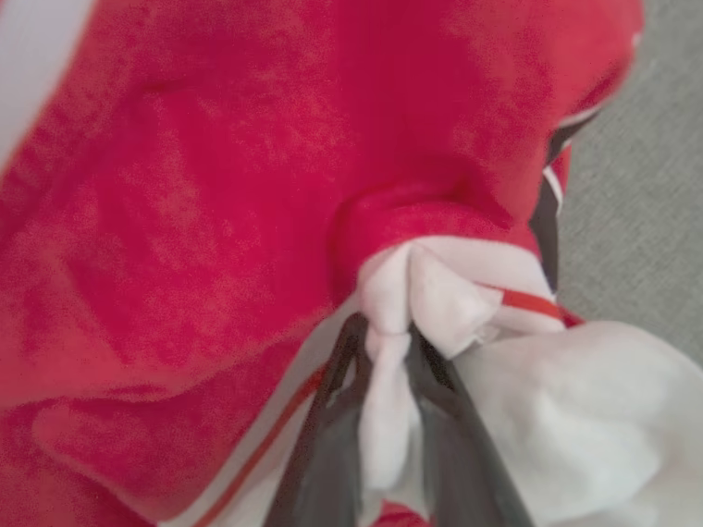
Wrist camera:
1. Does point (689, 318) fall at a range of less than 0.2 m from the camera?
yes
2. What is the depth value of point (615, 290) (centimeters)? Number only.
12.5
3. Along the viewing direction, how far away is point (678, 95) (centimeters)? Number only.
12.6
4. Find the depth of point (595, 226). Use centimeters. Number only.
12.5
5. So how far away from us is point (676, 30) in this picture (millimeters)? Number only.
127
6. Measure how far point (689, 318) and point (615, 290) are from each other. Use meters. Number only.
0.026
